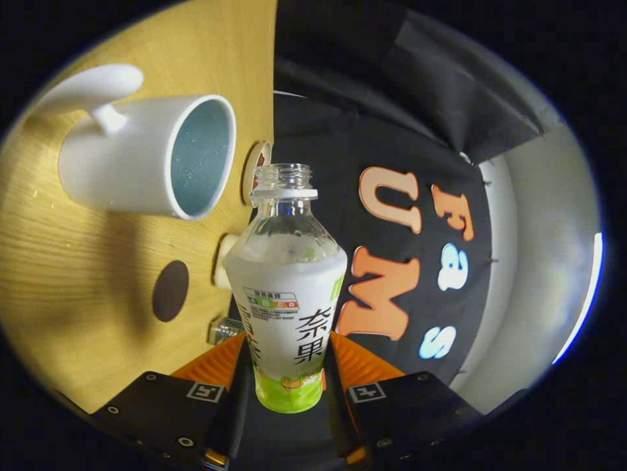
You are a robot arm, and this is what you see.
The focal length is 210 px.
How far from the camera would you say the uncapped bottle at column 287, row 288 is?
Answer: 7.7 cm.
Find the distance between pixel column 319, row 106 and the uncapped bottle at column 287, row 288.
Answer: 109.4 cm.
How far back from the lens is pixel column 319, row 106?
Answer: 87.2 cm.
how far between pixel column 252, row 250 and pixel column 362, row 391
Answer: 8.2 cm.
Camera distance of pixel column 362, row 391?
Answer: 6.2 cm.
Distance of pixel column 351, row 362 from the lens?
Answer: 9.4 cm.
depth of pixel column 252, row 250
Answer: 8.2 cm.
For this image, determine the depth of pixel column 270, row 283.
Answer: 7.6 cm.
